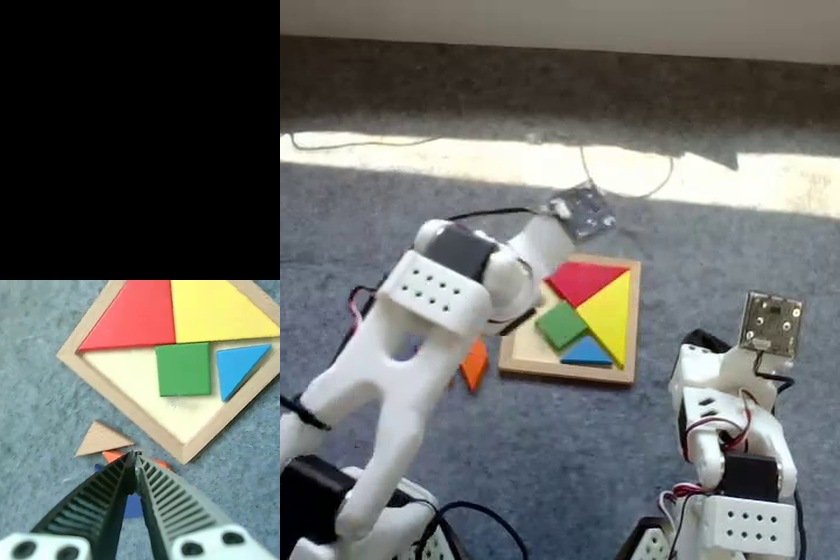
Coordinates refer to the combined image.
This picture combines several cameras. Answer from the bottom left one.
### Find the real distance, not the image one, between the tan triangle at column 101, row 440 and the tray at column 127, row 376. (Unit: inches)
2.0 inches.

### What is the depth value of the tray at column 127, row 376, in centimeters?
19.0 centimeters.

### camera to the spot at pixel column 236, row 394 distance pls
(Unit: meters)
0.175 meters.

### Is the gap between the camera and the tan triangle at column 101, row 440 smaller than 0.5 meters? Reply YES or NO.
YES.

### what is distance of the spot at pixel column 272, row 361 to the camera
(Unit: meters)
0.164 meters.

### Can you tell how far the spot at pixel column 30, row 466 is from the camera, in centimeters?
22.5 centimeters.

